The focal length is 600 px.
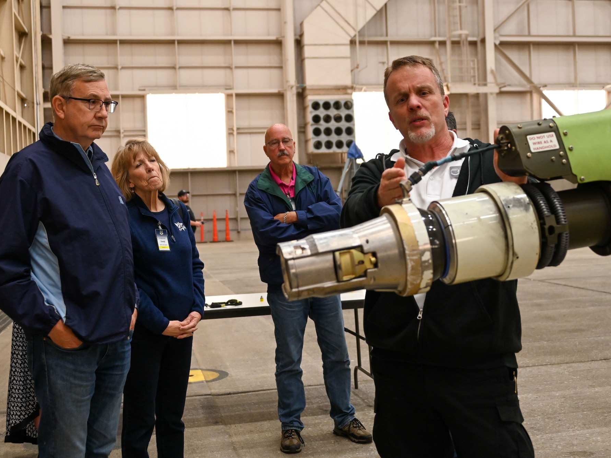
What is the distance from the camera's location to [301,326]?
137 inches

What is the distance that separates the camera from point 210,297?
4.39 m

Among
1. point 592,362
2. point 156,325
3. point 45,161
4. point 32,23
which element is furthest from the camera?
point 32,23

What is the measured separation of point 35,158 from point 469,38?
64.4ft

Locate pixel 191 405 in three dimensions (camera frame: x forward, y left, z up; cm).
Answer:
(411, 77, -120)

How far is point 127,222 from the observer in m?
2.25

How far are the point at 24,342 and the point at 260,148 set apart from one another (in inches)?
669

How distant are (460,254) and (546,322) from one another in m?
5.61

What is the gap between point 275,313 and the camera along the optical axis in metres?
3.49

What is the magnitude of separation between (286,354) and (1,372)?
278 cm

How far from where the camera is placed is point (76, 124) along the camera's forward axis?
214 cm

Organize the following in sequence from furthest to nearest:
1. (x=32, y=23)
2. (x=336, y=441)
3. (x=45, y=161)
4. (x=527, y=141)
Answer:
(x=32, y=23)
(x=336, y=441)
(x=45, y=161)
(x=527, y=141)

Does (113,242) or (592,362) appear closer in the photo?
(113,242)

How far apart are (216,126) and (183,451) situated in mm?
16316

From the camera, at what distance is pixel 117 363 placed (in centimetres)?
223

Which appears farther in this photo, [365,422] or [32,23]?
[32,23]

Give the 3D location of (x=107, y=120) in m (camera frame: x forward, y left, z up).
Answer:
(2.21, 0.73, 0.40)

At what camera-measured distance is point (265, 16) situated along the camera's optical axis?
18889 mm

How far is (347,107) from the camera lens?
18.4 metres

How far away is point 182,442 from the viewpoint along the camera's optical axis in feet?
9.40

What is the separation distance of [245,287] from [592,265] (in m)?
6.06

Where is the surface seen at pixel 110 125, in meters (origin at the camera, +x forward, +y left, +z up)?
(18.21, 5.90, 3.13)

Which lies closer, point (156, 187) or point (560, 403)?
point (156, 187)
